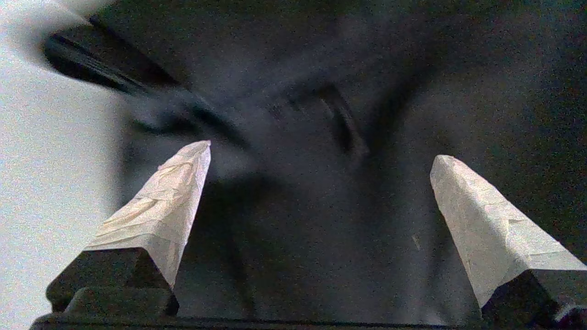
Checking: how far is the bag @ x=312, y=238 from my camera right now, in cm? 23.7 cm
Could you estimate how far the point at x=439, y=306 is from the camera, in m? 0.239 m
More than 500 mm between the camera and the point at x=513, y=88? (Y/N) N
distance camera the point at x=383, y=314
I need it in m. 0.242 m
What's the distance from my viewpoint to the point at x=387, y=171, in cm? 23.1 cm
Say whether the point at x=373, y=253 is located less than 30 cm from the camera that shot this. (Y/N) Y
